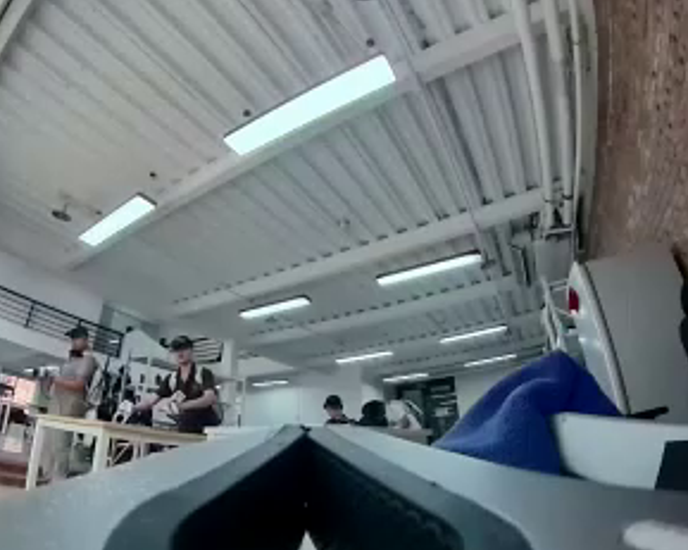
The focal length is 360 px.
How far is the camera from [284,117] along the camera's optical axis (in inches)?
80.21

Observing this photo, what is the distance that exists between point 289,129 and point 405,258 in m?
2.565

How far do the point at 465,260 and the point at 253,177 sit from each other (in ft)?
7.502

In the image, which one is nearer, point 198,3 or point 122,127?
point 198,3

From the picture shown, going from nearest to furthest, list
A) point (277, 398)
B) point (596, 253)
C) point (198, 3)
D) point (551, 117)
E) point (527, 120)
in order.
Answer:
point (198, 3) < point (551, 117) < point (527, 120) < point (596, 253) < point (277, 398)

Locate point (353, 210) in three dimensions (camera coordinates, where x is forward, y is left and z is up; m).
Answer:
(3.513, -0.100, 0.631)

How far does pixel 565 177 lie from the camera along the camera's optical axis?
104.20 inches

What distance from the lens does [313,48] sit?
1983 millimetres

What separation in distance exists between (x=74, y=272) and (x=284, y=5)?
4.614 metres

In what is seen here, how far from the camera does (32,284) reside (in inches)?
160.15

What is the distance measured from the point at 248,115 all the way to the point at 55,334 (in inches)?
176.54

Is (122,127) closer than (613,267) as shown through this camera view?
No

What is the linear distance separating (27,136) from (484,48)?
139.07 inches

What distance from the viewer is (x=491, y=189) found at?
3.339 metres

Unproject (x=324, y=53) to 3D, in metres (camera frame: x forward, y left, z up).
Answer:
(2.022, 0.093, 1.381)

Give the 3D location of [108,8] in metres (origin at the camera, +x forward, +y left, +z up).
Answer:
(1.522, 1.345, 1.565)

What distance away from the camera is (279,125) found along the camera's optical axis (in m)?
2.090

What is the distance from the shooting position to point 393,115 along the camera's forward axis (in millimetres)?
2498

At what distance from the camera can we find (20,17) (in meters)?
1.287

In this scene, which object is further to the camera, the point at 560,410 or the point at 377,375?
the point at 377,375

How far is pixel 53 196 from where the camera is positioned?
115.08 inches

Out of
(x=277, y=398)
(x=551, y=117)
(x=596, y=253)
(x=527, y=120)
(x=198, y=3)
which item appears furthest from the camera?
(x=277, y=398)

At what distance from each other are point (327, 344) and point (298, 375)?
2.512 ft
